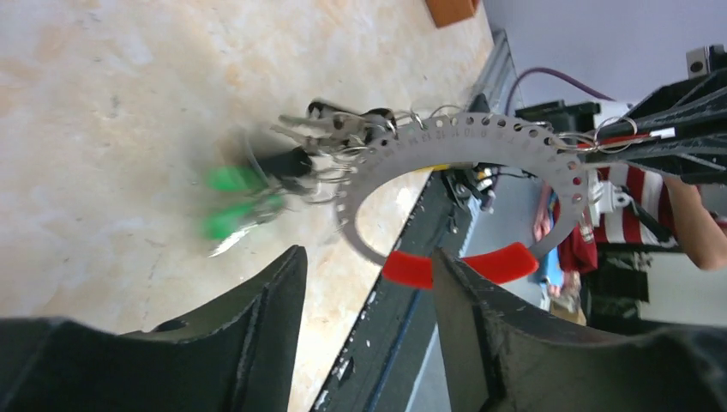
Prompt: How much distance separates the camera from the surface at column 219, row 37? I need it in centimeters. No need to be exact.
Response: Its depth is about 22 cm.

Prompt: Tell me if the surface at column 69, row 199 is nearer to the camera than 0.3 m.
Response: yes

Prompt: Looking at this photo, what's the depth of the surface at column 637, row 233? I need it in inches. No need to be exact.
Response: The camera is 56 in from the surface at column 637, row 233.

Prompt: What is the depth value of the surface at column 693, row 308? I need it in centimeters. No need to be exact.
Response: It's roughly 382 cm from the lens.

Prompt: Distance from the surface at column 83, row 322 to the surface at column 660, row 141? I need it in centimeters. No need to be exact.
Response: It's about 28 cm.

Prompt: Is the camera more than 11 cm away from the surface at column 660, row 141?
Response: yes

